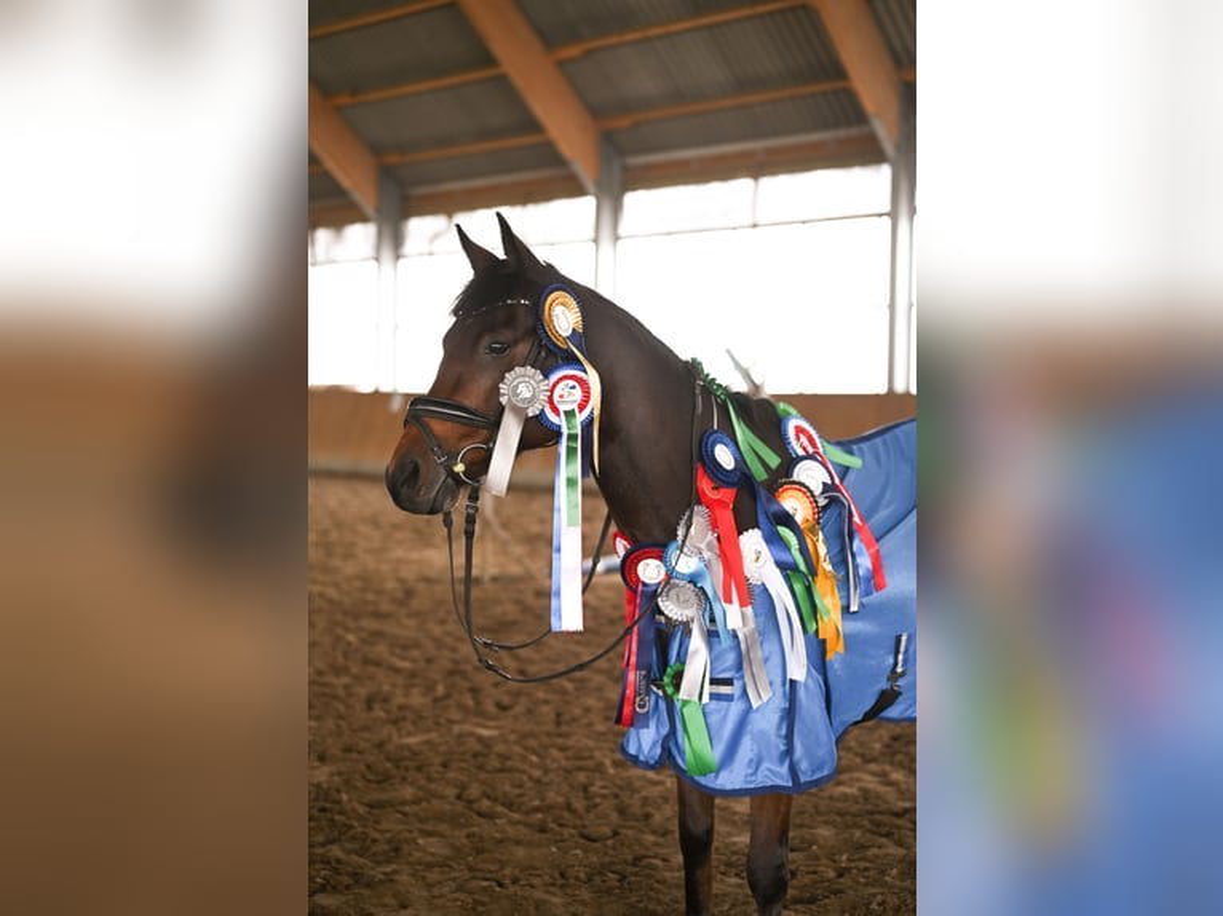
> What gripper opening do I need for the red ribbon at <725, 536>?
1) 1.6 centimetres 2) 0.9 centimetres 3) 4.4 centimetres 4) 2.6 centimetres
3
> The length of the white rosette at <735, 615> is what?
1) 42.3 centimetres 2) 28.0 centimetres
1
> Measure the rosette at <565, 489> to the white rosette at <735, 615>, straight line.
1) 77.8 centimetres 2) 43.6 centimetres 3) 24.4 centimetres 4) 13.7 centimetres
2
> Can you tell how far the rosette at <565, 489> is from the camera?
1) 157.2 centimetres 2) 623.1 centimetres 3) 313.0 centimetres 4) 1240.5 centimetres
3
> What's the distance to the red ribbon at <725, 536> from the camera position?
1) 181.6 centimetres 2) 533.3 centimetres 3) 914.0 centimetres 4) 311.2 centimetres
4
